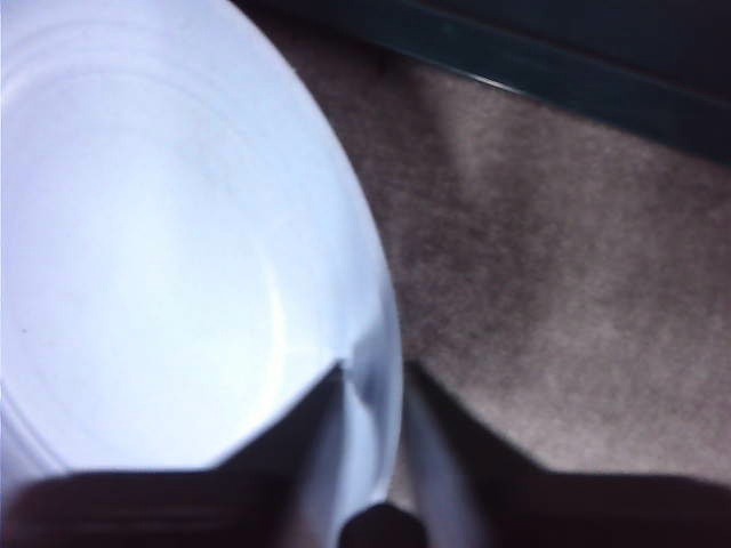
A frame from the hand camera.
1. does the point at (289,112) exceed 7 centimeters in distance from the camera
yes
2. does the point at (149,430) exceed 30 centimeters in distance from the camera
no
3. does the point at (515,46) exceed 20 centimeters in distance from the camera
no
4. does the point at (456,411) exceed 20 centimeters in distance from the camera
no
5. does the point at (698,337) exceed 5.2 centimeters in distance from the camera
yes
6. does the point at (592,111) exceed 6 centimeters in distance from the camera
yes
